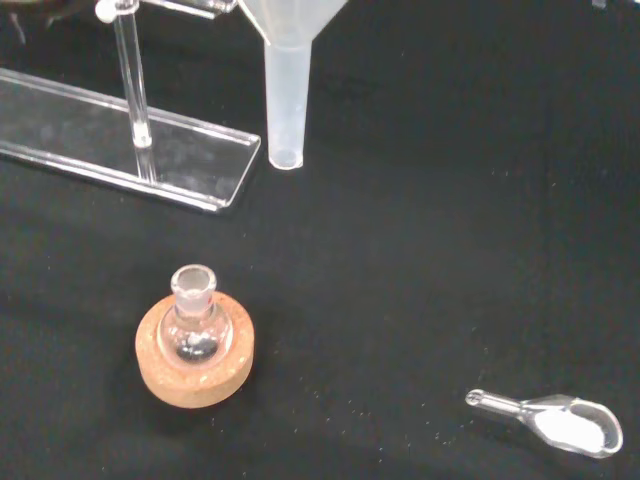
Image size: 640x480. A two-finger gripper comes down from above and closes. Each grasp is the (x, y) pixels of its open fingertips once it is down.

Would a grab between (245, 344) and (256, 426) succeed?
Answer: No

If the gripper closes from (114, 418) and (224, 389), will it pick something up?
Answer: No

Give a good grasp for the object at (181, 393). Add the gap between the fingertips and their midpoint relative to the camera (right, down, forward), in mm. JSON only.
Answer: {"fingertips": [[149, 301], [235, 290]], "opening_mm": 54, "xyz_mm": [-84, 36, 395]}

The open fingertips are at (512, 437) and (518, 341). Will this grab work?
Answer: No

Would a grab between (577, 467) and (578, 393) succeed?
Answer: Yes

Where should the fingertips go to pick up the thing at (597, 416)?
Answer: [[569, 380], [571, 478]]

